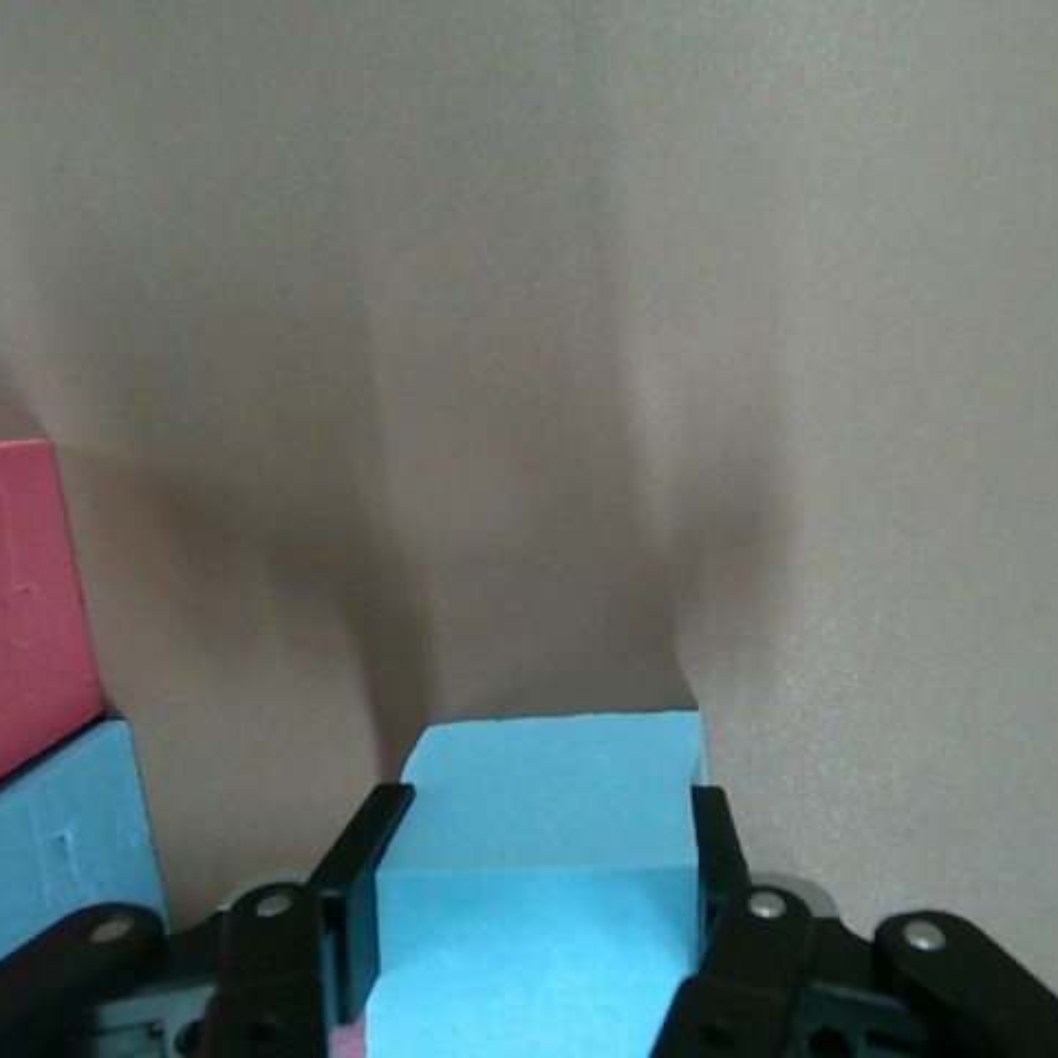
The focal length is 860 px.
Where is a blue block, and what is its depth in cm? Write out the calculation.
Position in the image: (536, 876)
Edges: (378, 884), (695, 884)
Apparent size = 695 - 378 = 317 px
True size ≈ 4.8 cm
Depth = focal length × true size / apparent size = 860 × 4.8 / 317 = 13.0 cm
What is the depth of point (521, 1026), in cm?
13.0
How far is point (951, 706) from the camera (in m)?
0.179
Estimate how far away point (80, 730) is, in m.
0.184
